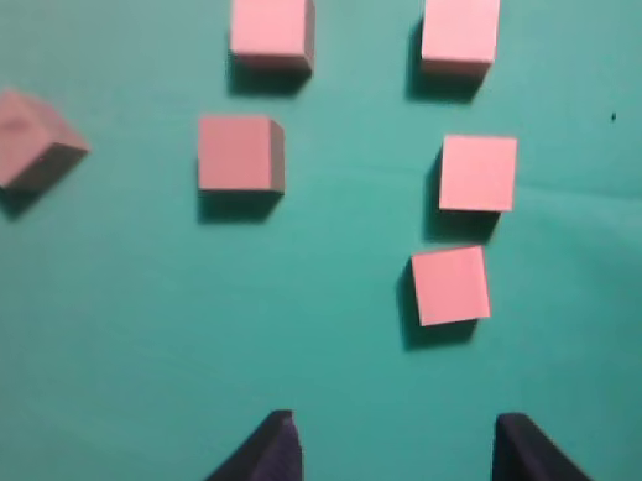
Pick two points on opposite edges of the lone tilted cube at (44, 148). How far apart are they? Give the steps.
Actual span ~ 3.8 cm
Opposite edges: (44, 103), (44, 189)
Apparent span = 189 - 103 = 86 px
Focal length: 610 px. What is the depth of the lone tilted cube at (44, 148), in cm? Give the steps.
Depth = focal length * actual span / apparent span = 610 * 3.8 / 86 = 27.0 cm
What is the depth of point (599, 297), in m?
0.278
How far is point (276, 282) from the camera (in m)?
0.280
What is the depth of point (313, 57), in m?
0.271
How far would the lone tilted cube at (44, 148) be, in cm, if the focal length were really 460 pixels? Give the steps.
Depth = focal length * actual span / apparent span = 460 * 3.8 / 86 = 20.3 cm
